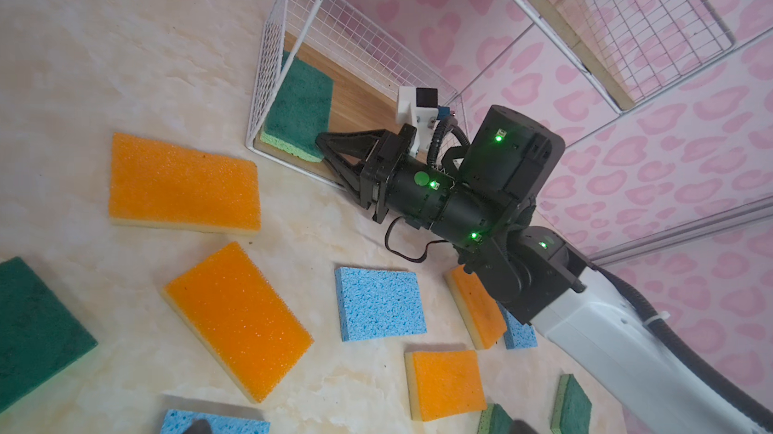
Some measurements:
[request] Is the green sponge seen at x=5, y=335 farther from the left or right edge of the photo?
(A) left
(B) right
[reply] (B) right
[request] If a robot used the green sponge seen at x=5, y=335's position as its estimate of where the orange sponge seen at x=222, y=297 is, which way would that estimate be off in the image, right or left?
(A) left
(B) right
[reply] (A) left
